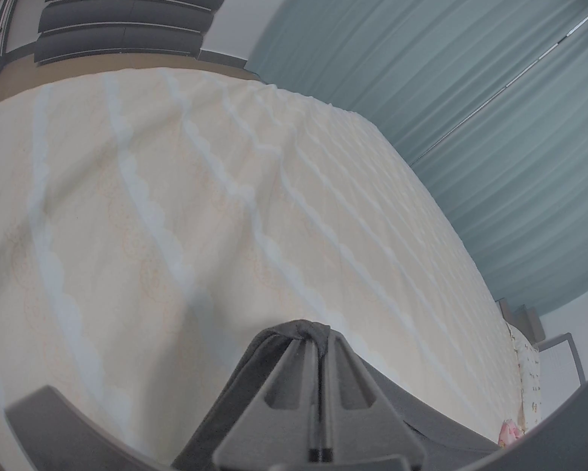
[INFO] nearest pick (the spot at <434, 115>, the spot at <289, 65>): The spot at <434, 115>
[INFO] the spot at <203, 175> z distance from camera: 17 centimeters
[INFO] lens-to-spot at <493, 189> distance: 80 centimeters
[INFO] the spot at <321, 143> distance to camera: 34 centimeters
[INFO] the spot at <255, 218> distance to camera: 17 centimeters
